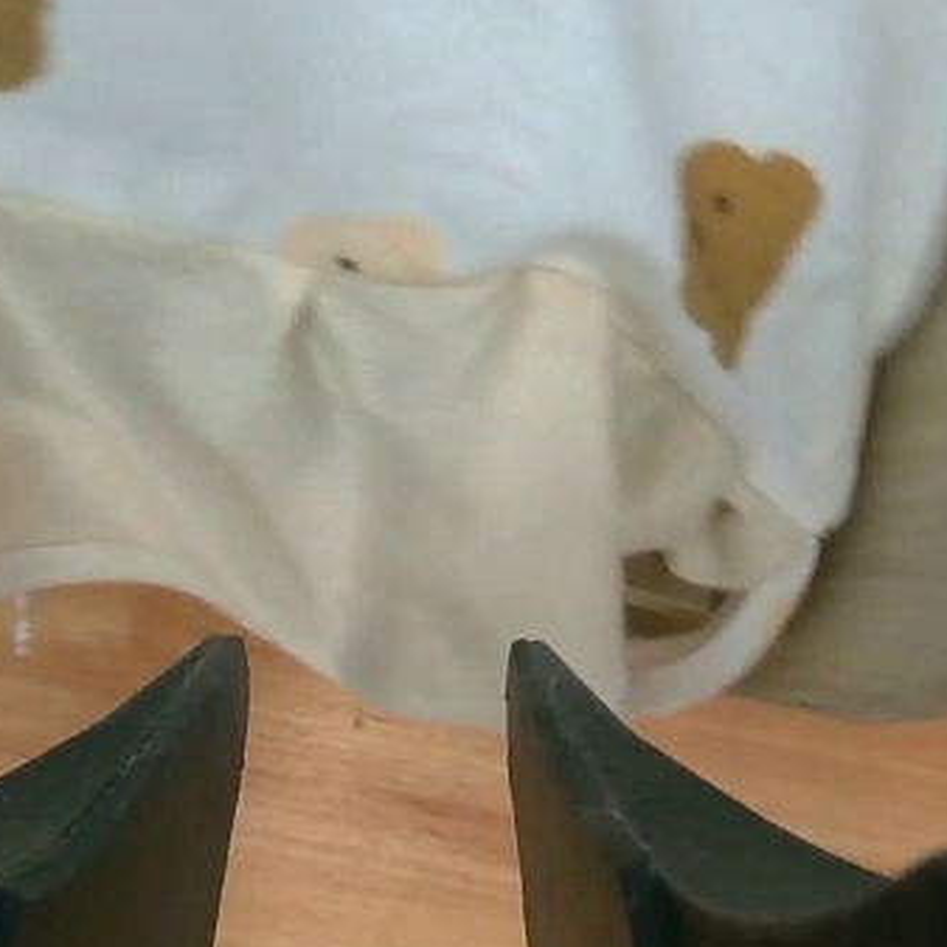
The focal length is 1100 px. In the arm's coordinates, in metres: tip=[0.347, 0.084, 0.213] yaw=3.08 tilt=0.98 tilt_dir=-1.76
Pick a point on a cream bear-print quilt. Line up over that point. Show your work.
Cream bear-print quilt: at (358, 251)
Where the gripper would land: (317, 656)
Error right in the picture ≈ 0.003 m
Error up in the picture ≈ 0.072 m
Picture right, in the arm's axes = (cos(yaw), sin(yaw)) = (cos(3.08), sin(3.08)) = (-0.998, 0.062)
Picture up, in the arm's axes = (-sin(yaw), cos(yaw)) = (-0.062, -0.998)
Move = error right · picture right + error up · picture up = 0.003 · (-0.998, 0.062) + 0.072 · (-0.062, -0.998) = (-0.007, -0.072) m
New position = tip + move = (0.347, 0.084) + (-0.007, -0.072) = (0.340, 0.012) m
Length of the move = √((-0.007)² + (-0.072)²) = 0.072 m
Lined up to begin with (within 0.02 m)? 0.072 ≥ 0.02, so no
